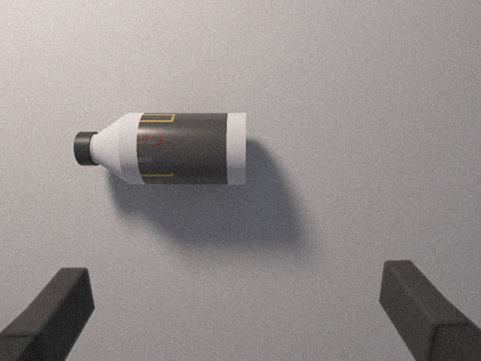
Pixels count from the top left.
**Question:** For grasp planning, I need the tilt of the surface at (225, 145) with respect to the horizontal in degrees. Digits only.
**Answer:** 3

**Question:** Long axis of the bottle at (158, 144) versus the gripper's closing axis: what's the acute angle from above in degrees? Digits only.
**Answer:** 1

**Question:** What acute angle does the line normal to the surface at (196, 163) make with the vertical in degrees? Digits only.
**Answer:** 23

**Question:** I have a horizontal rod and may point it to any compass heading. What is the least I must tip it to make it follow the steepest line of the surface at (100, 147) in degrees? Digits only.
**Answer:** 33

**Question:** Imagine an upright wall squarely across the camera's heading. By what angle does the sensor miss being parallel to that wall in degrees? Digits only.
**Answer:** 86

